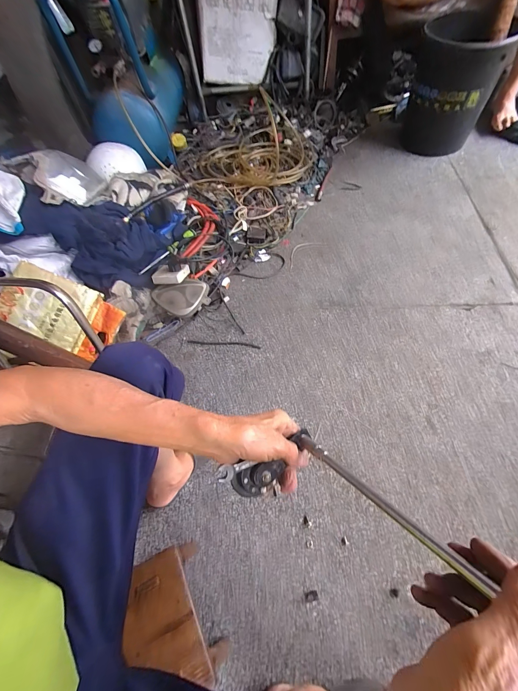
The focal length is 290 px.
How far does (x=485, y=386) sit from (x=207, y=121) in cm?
165.8

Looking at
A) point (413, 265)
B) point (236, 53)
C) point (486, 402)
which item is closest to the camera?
point (486, 402)

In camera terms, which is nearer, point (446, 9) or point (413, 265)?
point (413, 265)

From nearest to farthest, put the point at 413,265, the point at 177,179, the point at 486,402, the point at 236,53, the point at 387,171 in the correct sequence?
1. the point at 486,402
2. the point at 413,265
3. the point at 177,179
4. the point at 387,171
5. the point at 236,53

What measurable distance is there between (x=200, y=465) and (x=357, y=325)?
58.0 centimetres

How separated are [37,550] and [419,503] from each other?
26.82 inches

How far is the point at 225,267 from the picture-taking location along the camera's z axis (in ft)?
3.299

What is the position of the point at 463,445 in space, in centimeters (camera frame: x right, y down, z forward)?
(48.0, 23.4, 68.9)

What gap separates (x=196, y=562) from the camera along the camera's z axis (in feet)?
2.067

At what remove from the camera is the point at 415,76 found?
135.7 centimetres

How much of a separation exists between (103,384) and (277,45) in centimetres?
172.2

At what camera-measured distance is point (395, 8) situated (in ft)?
3.973

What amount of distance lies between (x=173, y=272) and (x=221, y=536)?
2.328ft

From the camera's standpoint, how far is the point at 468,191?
1.141 meters

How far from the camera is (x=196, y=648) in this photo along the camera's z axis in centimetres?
41.9

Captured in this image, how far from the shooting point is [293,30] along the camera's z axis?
4.117 ft

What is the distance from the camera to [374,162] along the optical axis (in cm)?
126.6

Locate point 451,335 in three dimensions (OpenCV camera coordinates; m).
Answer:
(0.542, -0.028, 0.824)

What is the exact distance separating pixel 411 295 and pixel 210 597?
924mm

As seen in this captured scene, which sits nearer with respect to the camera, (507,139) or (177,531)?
(177,531)

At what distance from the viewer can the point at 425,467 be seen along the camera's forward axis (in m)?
0.671

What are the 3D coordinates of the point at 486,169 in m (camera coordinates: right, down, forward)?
(0.928, -0.716, 1.194)

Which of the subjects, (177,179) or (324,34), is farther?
(324,34)
